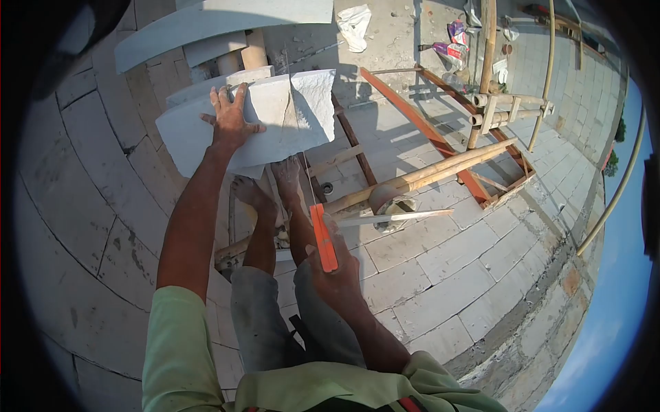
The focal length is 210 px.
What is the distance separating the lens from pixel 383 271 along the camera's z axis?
3.537 feet

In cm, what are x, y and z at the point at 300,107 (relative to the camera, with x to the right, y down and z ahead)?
(-8.4, -22.6, 44.0)

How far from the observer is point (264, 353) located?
1.197ft

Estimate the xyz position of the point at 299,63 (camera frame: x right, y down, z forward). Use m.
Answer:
(-0.426, -1.613, 1.958)

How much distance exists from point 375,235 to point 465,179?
2.723 ft

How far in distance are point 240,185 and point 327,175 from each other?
963mm

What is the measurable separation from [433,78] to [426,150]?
3.950 ft

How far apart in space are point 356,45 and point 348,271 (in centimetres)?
252.8

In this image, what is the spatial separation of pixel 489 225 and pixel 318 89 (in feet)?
4.460

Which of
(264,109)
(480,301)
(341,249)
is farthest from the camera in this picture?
(480,301)

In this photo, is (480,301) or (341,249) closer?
(341,249)

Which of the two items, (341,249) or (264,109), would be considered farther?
(264,109)

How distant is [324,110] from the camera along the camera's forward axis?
485 mm

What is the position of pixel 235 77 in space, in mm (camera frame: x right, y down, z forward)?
(-243, -309, 392)

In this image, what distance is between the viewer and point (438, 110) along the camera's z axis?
245.3cm

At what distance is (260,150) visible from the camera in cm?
47.0

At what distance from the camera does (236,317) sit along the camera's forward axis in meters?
0.407

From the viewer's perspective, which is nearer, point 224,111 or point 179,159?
point 224,111

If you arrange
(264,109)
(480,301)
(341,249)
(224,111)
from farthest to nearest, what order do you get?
(480,301)
(264,109)
(224,111)
(341,249)

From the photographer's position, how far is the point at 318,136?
0.524 m

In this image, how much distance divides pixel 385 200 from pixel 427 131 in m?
0.946

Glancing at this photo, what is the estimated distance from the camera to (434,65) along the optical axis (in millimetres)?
2503

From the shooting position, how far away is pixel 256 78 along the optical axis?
0.407m
